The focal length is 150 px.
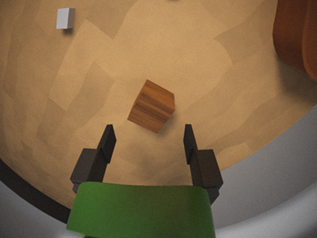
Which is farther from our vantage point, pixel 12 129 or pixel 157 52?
pixel 12 129

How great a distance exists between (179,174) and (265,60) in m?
0.264

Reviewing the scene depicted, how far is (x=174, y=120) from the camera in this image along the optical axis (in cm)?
21.2

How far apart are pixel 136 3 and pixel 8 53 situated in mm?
258

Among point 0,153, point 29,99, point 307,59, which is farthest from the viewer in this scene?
point 0,153

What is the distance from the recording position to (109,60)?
16.5 cm

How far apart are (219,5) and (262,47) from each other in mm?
77

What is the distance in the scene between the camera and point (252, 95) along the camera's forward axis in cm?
17.9

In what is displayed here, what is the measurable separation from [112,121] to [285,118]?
0.306m

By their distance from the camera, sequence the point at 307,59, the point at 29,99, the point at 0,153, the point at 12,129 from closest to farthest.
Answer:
the point at 307,59 < the point at 29,99 < the point at 12,129 < the point at 0,153

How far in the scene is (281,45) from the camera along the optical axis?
0.378 feet

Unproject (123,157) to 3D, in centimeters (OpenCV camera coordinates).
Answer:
(-6.8, 7.5, 27.1)

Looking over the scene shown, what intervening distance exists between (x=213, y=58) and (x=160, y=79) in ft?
0.235

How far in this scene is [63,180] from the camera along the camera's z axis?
0.382 m

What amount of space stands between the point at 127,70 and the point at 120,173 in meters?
0.232

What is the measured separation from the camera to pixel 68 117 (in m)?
0.222

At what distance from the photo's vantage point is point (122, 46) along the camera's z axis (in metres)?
0.154

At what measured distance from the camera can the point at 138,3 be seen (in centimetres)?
12.4

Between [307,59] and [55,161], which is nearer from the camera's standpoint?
[307,59]

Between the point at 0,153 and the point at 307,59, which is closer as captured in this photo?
the point at 307,59

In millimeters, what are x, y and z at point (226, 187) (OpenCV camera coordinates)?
(871, 886, 1578)

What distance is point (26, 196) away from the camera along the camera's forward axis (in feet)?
1.531

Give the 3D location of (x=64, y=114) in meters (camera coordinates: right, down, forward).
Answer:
(-0.165, -0.007, 0.219)
